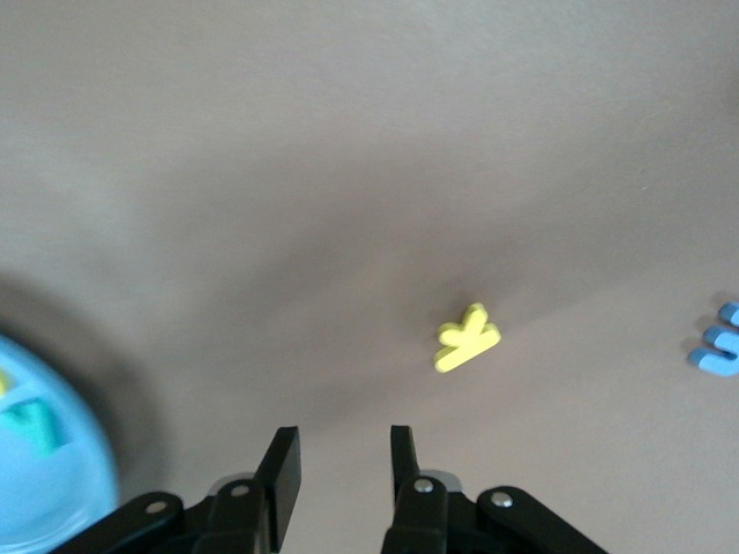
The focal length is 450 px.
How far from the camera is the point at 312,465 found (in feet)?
0.83

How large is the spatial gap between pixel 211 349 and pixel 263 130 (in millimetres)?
109

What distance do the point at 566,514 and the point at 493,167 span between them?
218mm

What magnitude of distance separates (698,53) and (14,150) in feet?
0.92

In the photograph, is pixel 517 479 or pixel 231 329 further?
pixel 517 479

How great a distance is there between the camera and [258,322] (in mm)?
217

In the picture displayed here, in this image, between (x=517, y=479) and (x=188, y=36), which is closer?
(x=188, y=36)

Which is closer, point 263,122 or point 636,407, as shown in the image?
point 263,122

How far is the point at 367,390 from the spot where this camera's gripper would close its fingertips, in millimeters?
69

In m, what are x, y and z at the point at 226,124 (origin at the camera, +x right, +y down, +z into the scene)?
(-0.060, -0.064, 0.182)

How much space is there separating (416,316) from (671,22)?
15.6 centimetres

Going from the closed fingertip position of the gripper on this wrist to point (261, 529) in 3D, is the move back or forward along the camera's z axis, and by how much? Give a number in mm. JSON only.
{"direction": "back", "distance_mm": 58}

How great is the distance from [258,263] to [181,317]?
4.8 cm

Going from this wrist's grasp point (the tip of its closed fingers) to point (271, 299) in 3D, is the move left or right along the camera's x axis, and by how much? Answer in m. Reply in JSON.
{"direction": "left", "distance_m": 0.038}

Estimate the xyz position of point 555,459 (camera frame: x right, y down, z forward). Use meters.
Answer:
(0.104, 0.102, 0.254)

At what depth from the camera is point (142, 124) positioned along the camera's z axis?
181 mm

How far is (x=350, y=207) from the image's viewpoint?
0.643 feet

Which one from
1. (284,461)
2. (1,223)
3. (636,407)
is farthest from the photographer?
(636,407)

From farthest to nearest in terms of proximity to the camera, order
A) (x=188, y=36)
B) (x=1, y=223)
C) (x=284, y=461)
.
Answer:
1. (x=1, y=223)
2. (x=188, y=36)
3. (x=284, y=461)

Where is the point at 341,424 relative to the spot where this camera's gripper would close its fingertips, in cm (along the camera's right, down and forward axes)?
(-0.7, 1.5, 7.7)

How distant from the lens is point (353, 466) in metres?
0.25

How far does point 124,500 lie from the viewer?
26.0cm

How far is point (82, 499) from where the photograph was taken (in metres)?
0.25

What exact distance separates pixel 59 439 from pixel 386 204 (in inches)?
8.23

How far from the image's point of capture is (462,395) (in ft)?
0.77

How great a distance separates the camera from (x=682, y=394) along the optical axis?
0.781ft

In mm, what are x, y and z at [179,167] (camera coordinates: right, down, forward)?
(-82, -48, 188)
